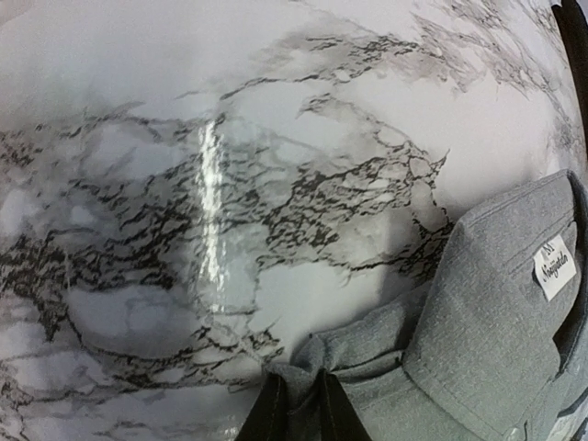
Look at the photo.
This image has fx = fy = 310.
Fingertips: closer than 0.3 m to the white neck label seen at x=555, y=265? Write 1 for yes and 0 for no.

1

